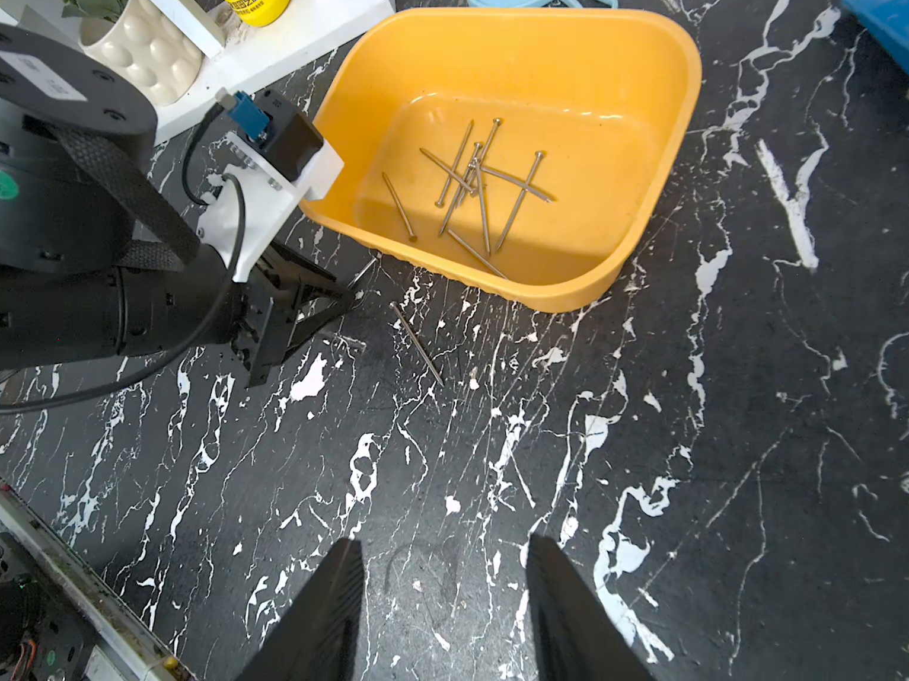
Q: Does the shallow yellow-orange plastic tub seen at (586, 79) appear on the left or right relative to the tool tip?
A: right
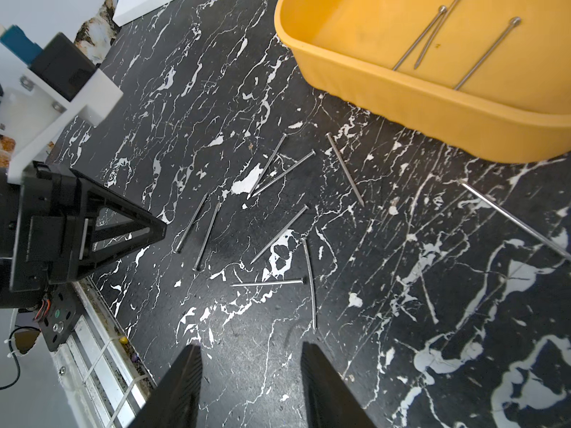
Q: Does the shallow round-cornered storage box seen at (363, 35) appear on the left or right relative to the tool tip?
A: right
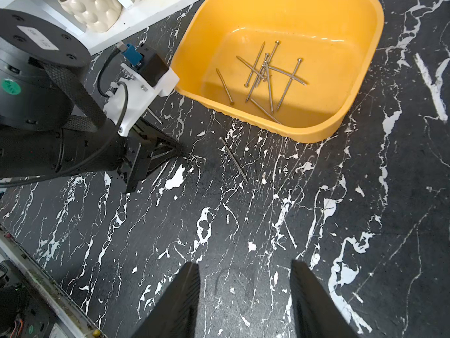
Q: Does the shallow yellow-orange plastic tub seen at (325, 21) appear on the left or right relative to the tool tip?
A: right
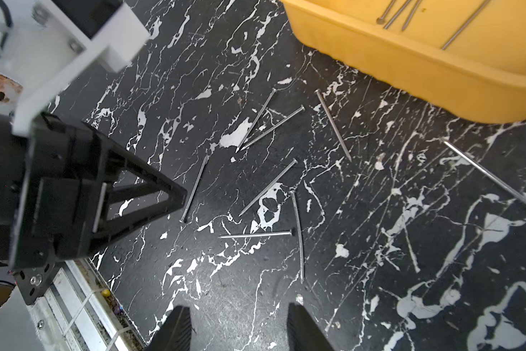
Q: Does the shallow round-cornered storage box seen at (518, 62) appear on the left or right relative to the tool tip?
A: right
